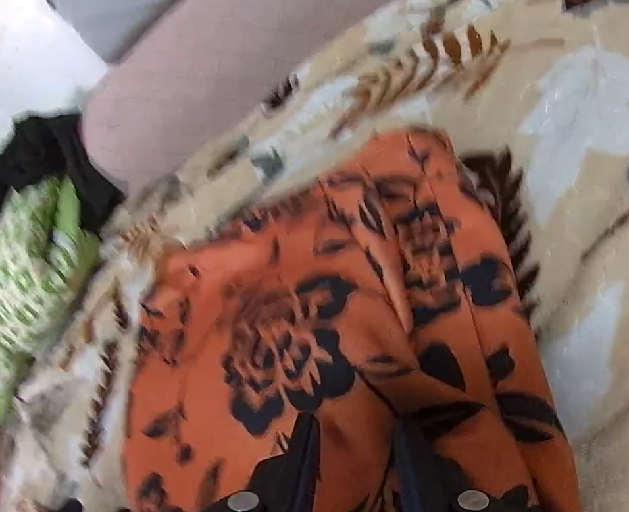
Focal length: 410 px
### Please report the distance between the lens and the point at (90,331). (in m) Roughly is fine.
0.47 m.

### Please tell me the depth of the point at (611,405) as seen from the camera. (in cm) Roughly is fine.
The camera is 11 cm from the point at (611,405).

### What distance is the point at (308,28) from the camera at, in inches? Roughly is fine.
Estimated at 16 in.

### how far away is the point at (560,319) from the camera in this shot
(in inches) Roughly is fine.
Roughly 6 in.

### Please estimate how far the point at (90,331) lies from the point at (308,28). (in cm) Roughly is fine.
It comes to 45 cm.

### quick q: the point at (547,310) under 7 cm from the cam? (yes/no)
No.

